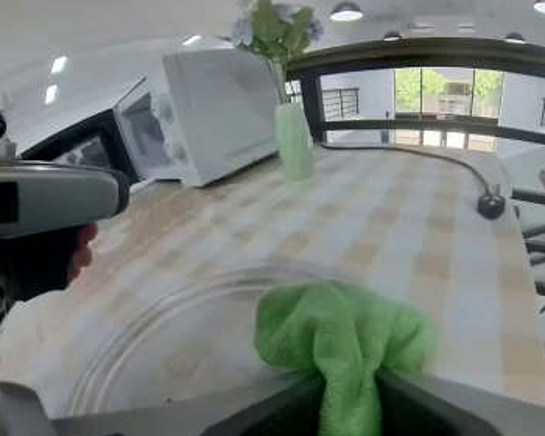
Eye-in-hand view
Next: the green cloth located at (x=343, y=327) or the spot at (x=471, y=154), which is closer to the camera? The green cloth located at (x=343, y=327).
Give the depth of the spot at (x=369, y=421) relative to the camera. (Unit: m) 0.071 meters.
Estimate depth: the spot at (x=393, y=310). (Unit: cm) 10.6 centimeters.
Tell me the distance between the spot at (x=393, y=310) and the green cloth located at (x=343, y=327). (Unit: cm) 3.4 centimeters.
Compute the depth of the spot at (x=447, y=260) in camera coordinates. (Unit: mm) 156 millimeters.
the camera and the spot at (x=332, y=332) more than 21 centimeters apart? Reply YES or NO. NO.
